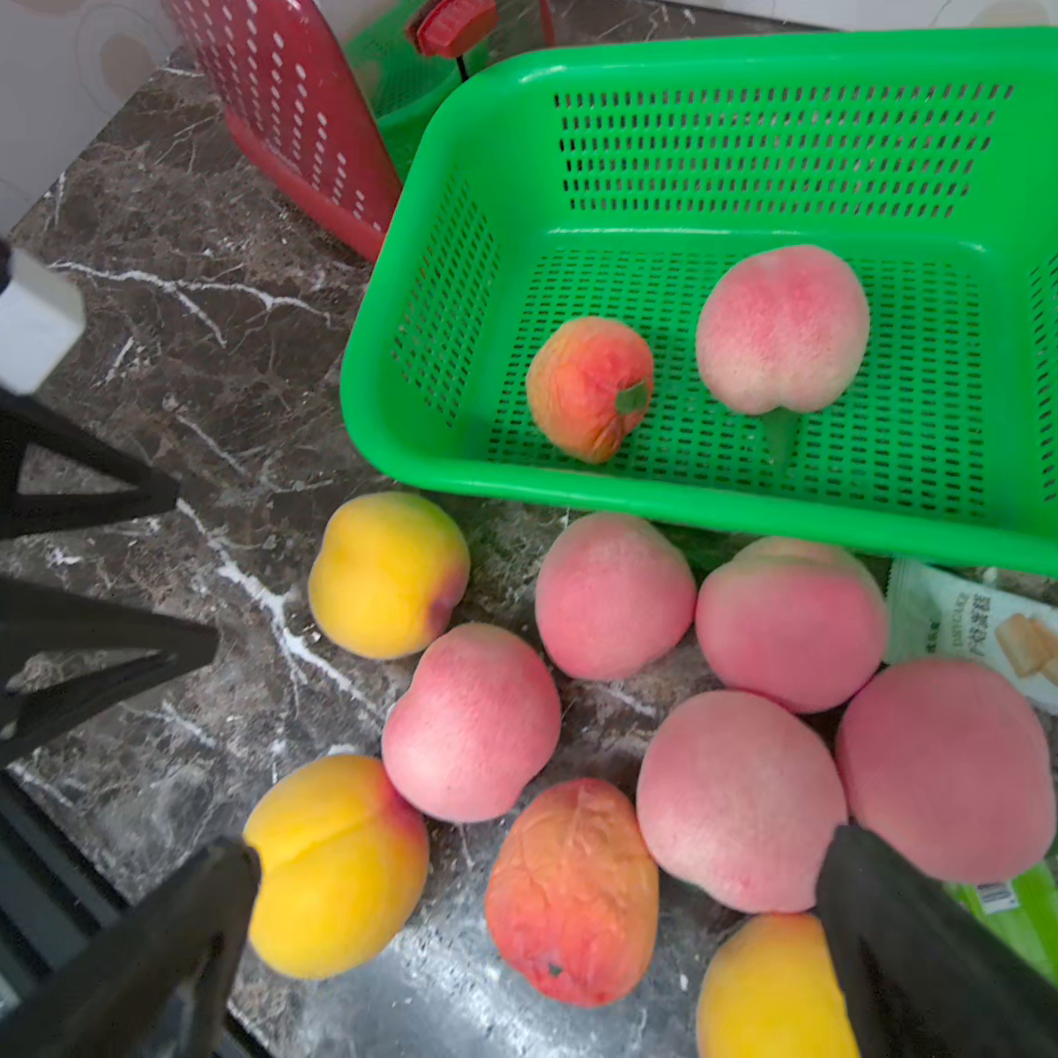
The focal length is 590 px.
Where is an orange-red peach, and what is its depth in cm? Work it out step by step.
Location: (572, 890)
Edges: (487, 892), (658, 892)
Size in pixels = 658 - 487 = 171 px
True size: about 6.9 cm
Distance = focal length * true size / size in pixels = 590 * 6.9 / 171 = 23.8 cm
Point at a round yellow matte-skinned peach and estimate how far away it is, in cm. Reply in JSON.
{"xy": [337, 835], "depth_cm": 24.9}
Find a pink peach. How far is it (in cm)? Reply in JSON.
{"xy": [942, 755], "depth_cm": 21.4}
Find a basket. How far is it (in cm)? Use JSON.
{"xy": [1048, 431], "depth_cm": 30.0}
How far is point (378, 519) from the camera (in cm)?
29.5
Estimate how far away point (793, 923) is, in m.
0.23
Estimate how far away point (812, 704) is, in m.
0.25
